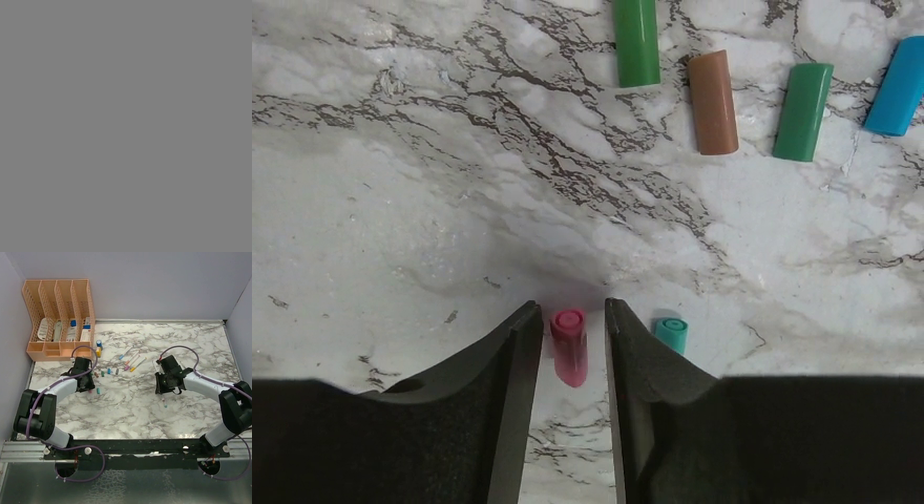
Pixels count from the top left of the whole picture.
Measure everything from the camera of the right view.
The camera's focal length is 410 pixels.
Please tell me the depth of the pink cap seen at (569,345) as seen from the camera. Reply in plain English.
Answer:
The z-distance from the camera to the pink cap seen at (569,345) is 139 millimetres.
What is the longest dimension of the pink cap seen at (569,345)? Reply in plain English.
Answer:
The longest measurement of the pink cap seen at (569,345) is around 28 millimetres.
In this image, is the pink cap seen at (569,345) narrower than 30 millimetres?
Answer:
yes
